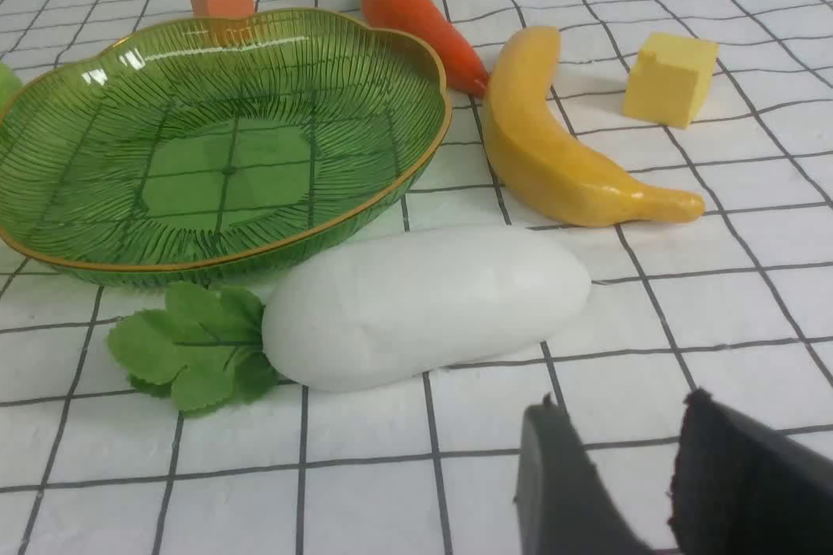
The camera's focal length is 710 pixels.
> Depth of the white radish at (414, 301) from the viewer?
24.9 cm
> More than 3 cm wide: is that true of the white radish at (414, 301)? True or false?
True
